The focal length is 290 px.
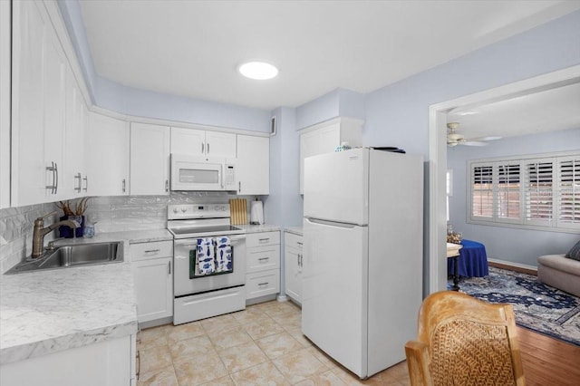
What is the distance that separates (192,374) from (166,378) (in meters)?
0.18

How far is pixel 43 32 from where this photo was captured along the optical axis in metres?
1.24

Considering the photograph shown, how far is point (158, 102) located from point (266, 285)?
245 cm

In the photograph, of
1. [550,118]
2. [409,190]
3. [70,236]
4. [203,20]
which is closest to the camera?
[203,20]

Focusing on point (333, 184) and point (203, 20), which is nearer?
point (203, 20)

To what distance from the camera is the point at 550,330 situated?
293 cm

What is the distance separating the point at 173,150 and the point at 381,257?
2.51m

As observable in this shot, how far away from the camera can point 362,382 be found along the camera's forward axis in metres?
2.07

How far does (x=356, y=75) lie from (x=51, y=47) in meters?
2.22

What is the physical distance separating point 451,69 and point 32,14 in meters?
2.61

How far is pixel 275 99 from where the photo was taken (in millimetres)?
3346

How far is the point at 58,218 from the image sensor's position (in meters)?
2.74

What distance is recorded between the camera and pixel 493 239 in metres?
5.69

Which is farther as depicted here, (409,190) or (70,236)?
(70,236)

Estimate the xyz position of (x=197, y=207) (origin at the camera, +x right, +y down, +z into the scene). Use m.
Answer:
(-1.17, 0.18, 3.61)

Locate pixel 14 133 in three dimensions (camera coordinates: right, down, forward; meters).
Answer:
(-0.88, -0.19, 0.92)

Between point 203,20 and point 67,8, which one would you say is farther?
point 203,20

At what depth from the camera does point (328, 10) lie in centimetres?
173

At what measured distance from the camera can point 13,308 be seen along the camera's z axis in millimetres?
1148

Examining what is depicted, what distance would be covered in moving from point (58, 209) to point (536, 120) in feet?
20.4

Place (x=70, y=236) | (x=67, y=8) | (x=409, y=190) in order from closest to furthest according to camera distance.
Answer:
(x=67, y=8), (x=409, y=190), (x=70, y=236)

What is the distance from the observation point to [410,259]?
2311 mm

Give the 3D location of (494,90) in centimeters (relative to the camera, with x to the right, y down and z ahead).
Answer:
(144, -73, 203)
